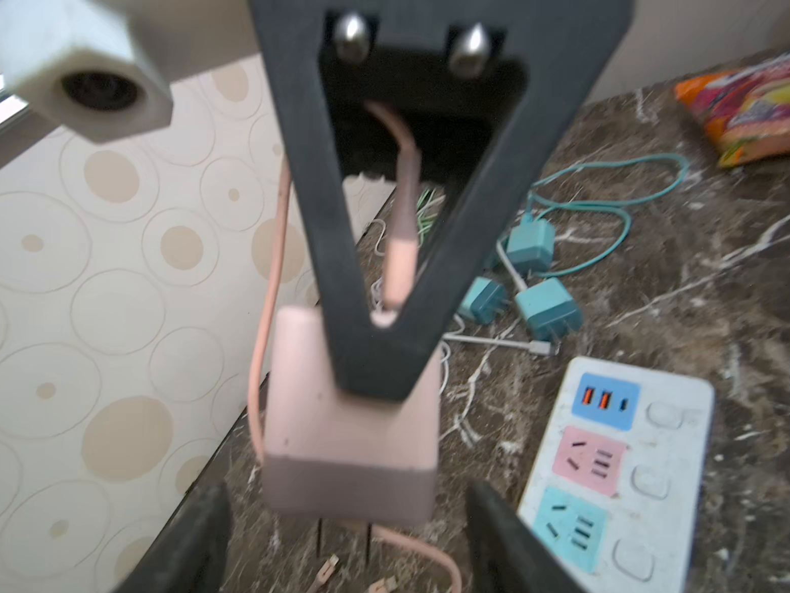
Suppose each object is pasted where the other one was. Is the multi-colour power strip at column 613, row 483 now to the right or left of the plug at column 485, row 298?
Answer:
Left
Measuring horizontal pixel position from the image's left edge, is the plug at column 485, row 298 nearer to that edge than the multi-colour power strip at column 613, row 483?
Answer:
Yes
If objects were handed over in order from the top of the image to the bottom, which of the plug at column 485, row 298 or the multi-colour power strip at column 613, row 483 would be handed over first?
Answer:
The plug
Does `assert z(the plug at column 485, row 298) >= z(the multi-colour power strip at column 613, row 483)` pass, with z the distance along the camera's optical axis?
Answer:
Yes
